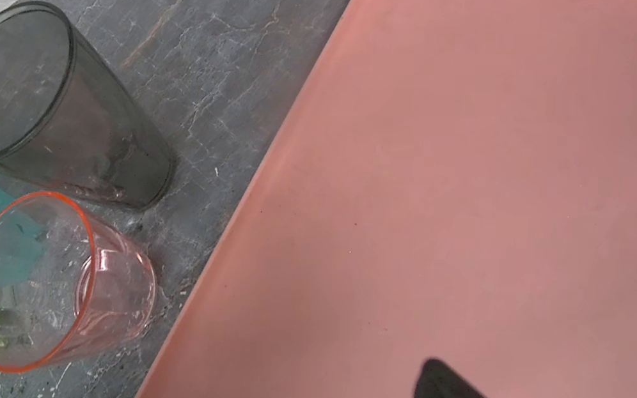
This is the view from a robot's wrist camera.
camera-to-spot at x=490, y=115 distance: 11 inches
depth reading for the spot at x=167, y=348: 11 inches
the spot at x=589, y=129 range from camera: 11 inches
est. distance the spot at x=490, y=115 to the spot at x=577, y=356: 5 inches
